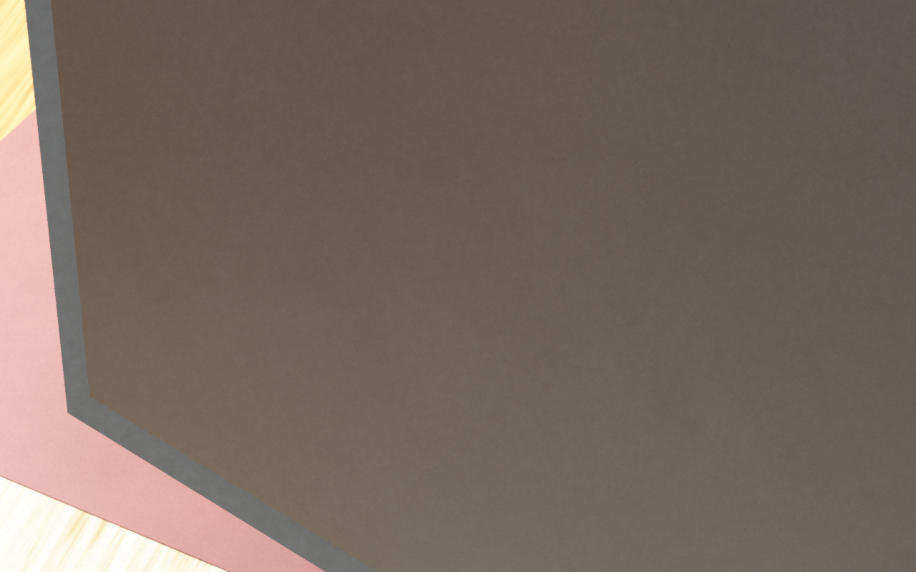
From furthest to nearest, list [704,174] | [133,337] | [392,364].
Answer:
[133,337] > [392,364] > [704,174]

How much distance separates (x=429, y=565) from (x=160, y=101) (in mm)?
115

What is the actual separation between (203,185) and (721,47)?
6.19 inches

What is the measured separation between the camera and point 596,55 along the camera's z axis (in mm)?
528

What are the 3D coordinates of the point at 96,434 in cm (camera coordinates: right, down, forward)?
(-10.7, 4.4, 89.0)

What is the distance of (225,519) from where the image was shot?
0.86 meters

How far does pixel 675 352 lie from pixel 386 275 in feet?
0.24

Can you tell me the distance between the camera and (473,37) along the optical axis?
21.56 inches

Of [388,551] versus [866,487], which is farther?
[388,551]

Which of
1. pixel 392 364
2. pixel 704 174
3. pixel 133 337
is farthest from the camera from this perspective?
pixel 133 337

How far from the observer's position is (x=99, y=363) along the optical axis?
0.69 metres

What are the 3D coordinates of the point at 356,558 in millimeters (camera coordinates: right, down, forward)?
(-22, 60, 664)

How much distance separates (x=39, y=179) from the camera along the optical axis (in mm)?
982

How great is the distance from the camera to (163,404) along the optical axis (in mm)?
684

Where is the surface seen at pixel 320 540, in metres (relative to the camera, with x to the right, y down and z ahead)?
(-0.031, 0.057, 0.671)

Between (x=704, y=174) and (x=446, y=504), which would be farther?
(x=446, y=504)

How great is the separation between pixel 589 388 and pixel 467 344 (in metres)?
0.03

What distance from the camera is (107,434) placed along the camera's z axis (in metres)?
0.71

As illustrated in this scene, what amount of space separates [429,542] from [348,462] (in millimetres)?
25

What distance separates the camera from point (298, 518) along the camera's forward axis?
671 millimetres

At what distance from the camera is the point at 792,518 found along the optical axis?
558 mm

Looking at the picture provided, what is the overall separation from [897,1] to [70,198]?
24.6cm

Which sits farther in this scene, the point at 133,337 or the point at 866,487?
the point at 133,337
